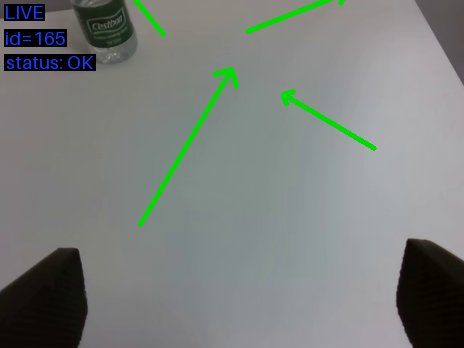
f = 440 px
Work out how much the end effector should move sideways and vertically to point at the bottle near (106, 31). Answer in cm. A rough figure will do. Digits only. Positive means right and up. [-12, 3]
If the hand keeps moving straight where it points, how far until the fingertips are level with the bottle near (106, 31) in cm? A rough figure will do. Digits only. 38
